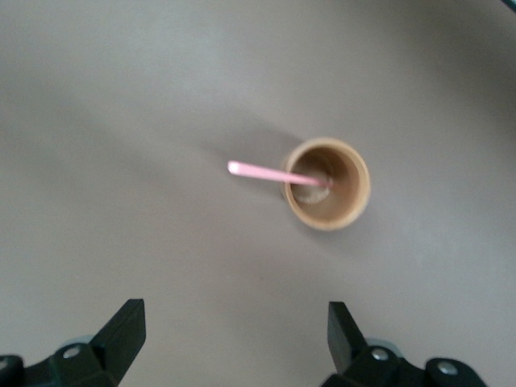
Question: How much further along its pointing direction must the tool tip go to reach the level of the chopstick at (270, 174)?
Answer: 9.3 centimeters.

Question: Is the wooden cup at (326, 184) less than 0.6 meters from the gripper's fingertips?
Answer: Yep.

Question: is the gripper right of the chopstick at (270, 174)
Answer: Nope.

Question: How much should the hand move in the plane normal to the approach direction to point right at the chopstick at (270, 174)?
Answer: 2.0 centimeters to the right / 6.5 centimeters up.

